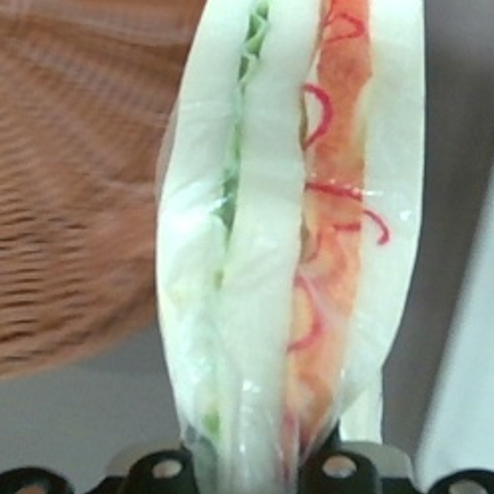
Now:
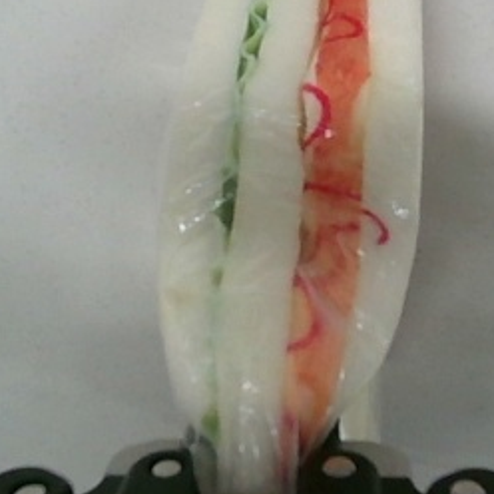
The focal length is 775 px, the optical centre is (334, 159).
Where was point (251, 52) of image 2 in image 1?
moved
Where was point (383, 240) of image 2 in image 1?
moved
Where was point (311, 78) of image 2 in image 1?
moved
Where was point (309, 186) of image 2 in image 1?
moved
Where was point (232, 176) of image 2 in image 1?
moved
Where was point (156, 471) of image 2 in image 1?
on the gripper
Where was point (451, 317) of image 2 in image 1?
out of view
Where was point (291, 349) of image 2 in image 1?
moved
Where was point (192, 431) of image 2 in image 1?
on the gripper
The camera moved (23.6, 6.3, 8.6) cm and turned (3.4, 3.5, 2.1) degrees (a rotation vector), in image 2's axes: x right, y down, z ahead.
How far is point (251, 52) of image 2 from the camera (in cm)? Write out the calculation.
Same point in image 1: it moved, so can't triangulate
Estimated depth ≈ 16.2 cm
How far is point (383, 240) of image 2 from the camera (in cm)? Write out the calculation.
Same point in image 1: it moved, so can't triangulate
Estimated depth ≈ 14.3 cm
